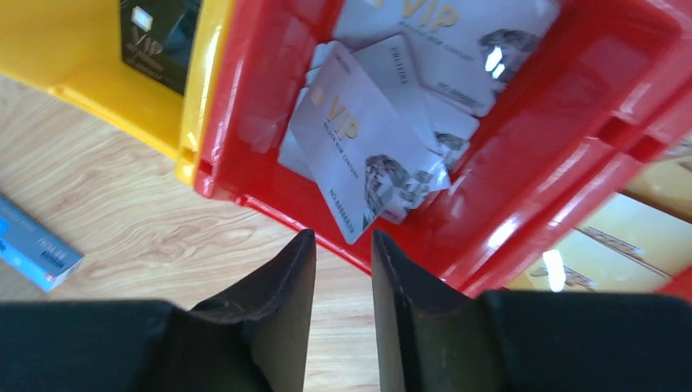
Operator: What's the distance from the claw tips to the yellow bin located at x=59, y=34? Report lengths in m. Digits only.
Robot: 0.176
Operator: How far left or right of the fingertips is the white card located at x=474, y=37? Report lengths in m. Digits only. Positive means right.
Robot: +0.065
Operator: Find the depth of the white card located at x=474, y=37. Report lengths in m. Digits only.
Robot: 0.157
